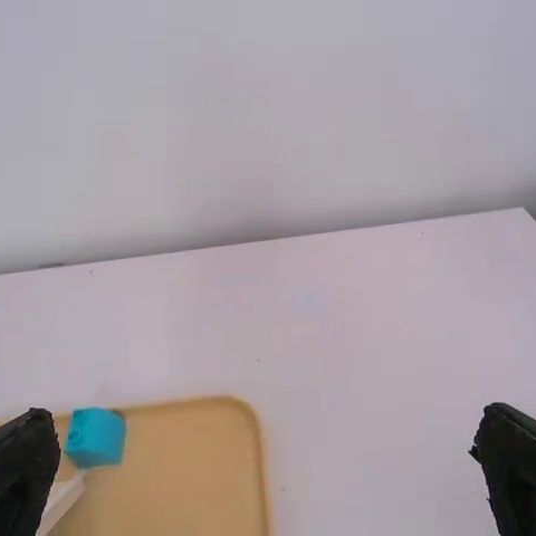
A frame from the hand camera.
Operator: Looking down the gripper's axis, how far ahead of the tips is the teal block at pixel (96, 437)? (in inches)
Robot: 6.1
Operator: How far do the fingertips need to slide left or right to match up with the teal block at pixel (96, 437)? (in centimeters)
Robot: left by 12.0
